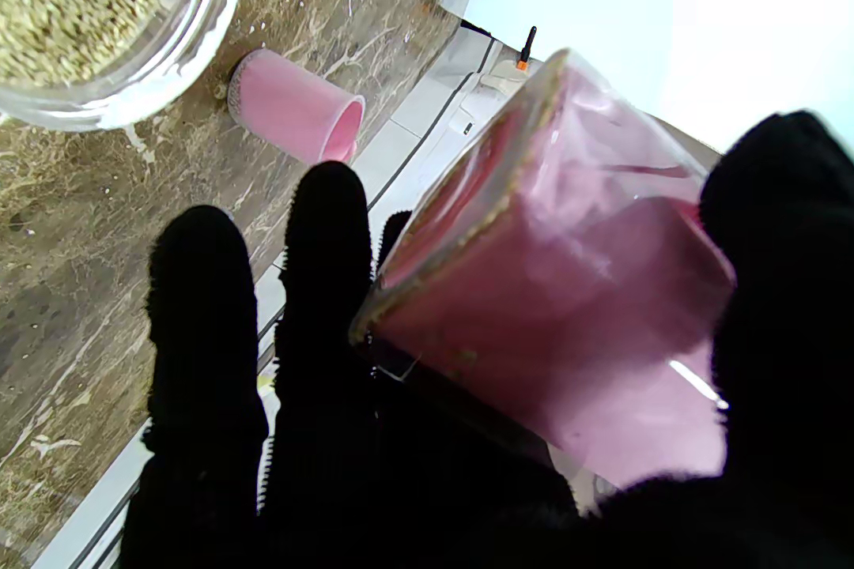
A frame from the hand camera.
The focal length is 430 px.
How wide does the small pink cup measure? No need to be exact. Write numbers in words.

Fifty-six millimetres

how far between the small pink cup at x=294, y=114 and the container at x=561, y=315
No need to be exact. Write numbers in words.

Two hundred sixty-seven millimetres

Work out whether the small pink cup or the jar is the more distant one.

The small pink cup

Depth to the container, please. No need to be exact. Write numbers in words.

Sixty-nine millimetres

